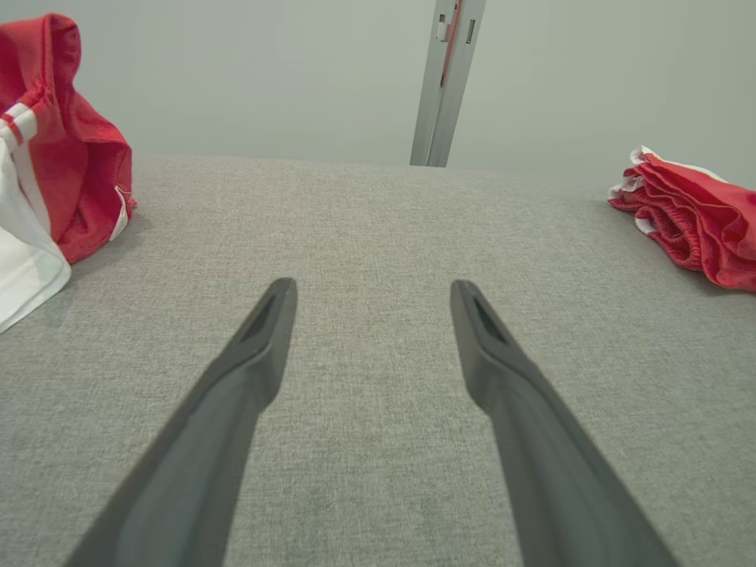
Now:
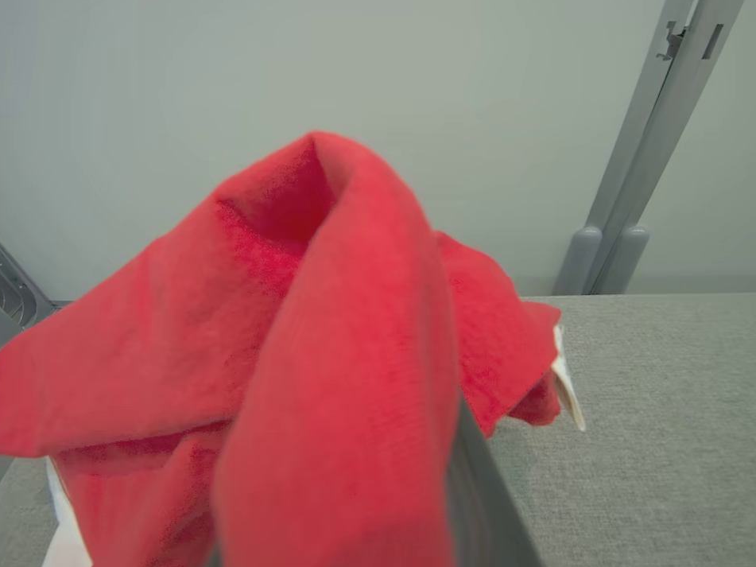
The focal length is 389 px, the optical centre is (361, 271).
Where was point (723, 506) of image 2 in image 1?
[389, 197]
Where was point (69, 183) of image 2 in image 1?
out of view
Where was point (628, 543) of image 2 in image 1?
[332, 203]
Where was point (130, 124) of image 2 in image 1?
hidden
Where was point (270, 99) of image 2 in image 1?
[158, 35]
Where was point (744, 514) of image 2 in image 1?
[399, 199]
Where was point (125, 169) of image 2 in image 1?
hidden
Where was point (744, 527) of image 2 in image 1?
[397, 202]
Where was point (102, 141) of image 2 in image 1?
hidden
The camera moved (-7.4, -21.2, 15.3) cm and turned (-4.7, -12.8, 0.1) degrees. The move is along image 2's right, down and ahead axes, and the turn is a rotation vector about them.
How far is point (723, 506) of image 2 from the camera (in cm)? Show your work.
Match in image 1: (389, 197)
Lens distortion: too large to triangulate
Depth ≈ 18.0 cm
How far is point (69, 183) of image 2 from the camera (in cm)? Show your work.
Match in image 1: out of view, so can't triangulate
Depth ≈ 57.2 cm
